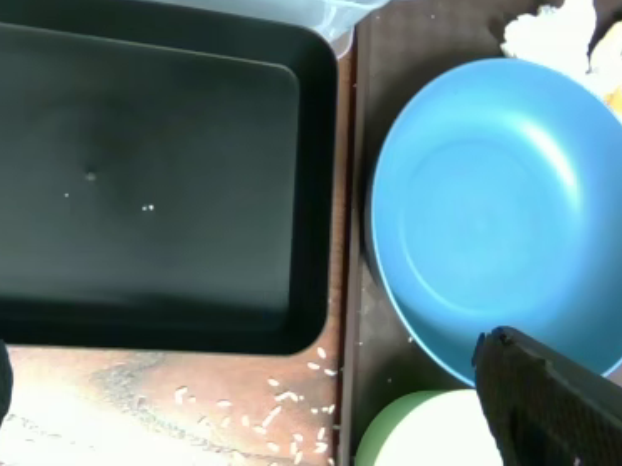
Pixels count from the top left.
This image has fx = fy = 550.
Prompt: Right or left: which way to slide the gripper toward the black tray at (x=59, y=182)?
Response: left

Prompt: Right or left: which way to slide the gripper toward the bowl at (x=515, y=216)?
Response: right

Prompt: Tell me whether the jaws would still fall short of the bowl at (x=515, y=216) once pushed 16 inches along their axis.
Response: no

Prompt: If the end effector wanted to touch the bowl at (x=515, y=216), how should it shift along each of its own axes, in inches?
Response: right by 7.4 inches; down by 4.8 inches; forward by 9.7 inches

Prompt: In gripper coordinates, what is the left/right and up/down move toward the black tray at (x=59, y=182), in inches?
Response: left by 4.0 inches; down by 2.9 inches

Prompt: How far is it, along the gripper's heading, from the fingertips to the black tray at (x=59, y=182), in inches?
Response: ~8.0 inches

